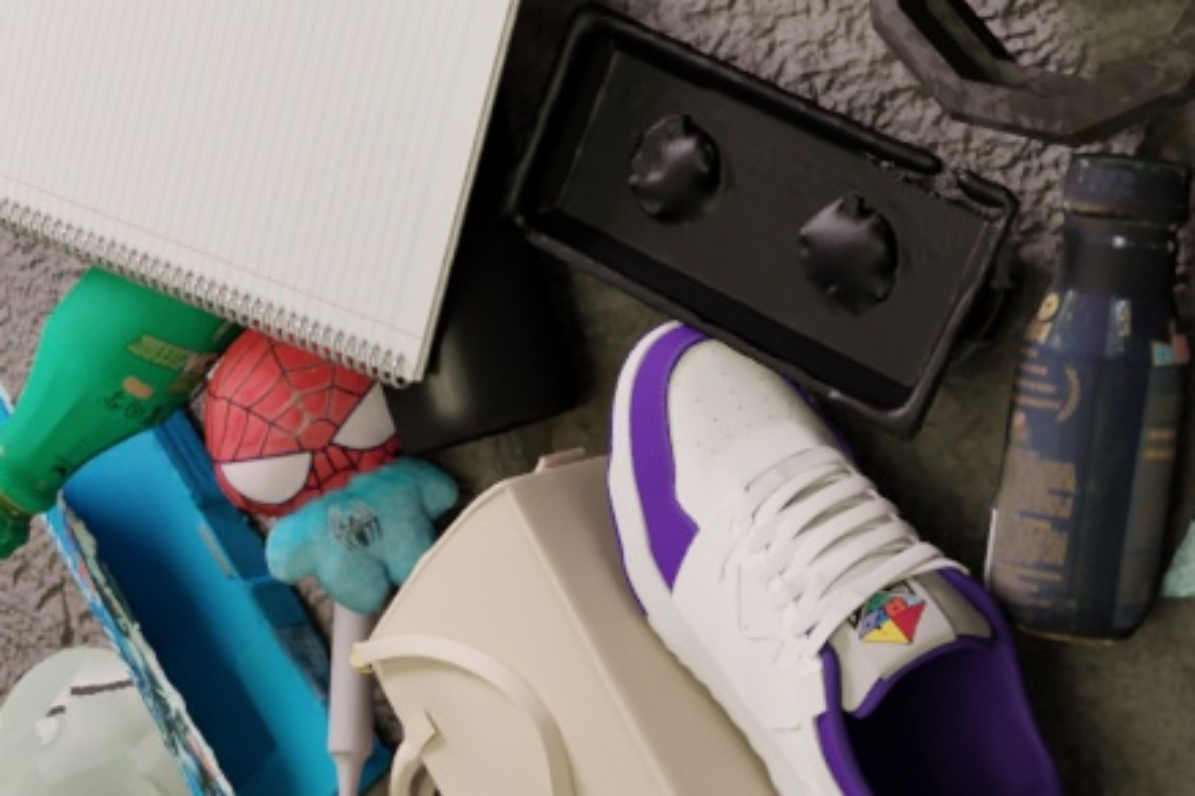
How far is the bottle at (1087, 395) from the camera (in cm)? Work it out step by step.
Edge pixels: (1137, 155), (1062, 638)
Physical size ≈ 16.2 cm
Apparent size = sqrt((1137 - 1062)^2 + (638 - 155)^2) = 489 px
Focal length ≈ 2510 px
Distance = focal length * physical size / apparent size = 2510 * 16.2 / 489 = 83.2 cm
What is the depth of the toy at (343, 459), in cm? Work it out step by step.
Edge pixels: (203, 382), (428, 549)
Physical size ≈ 11.6 cm
Apparent size = sqrt((428 - 203)^2 + (549 - 382)^2) = 280 px
Distance = focal length * physical size / apparent size = 2510 * 11.6 / 280 = 104.0 cm
